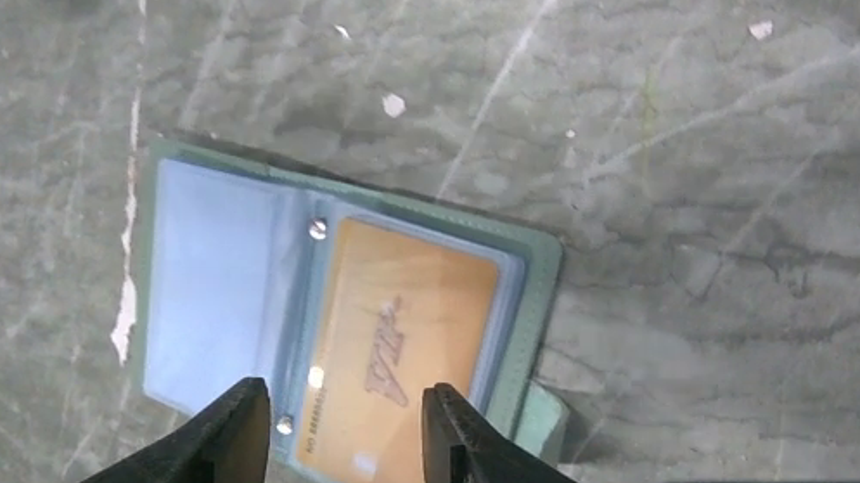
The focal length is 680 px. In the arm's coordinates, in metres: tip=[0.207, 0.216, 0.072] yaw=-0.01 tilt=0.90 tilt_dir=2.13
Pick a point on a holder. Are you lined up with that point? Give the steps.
Holder: pixel (211, 289)
Where the gripper would land if lowered straight down: (470, 343)
Offset right in the picture ≈ -0.099 m
Offset up in the picture ≈ 0.008 m
Picture right, in the arm's axes = (cos(yaw), sin(yaw)) = (cos(-0.01), sin(-0.01)) = (1.000, -0.010)
Picture up, in the arm's axes = (-sin(yaw), cos(yaw)) = (0.010, 1.000)
Move = offset right × picture right + offset up × picture up = -0.099 × (1.000, -0.010) + 0.008 × (0.010, 1.000) = (-0.099, 0.009) m
Target = tip + move = (0.207, 0.216) + (-0.099, 0.009) = (0.108, 0.225) m
Length of the move = √((-0.099)² + 0.009²) = 0.099 m
Lined up (within 0.02 m)? 0.099 ≥ 0.02, so no
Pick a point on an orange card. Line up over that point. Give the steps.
Orange card: pixel (398, 362)
Where the gripper would land if lowered straight down: (470, 343)
Offset right in the picture ≈ -0.023 m
Offset up in the picture ≈ -0.008 m
Picture right, in the arm's axes = (cos(yaw), sin(yaw)) = (cos(-0.01), sin(-0.01)) = (1.000, -0.010)
Picture up, in the arm's axes = (-sin(yaw), cos(yaw)) = (0.010, 1.000)
Move = offset right × picture right + offset up × picture up = -0.023 × (1.000, -0.010) + (-0.008) × (0.010, 1.000) = (-0.023, -0.008) m
Target = tip + move = (0.207, 0.216) + (-0.023, -0.008) = (0.184, 0.208) m
Length of the move = √((-0.023)² + (-0.008)²) = 0.024 m
Lined up before moving (within 0.02 m)? 0.024 ≥ 0.02, so no
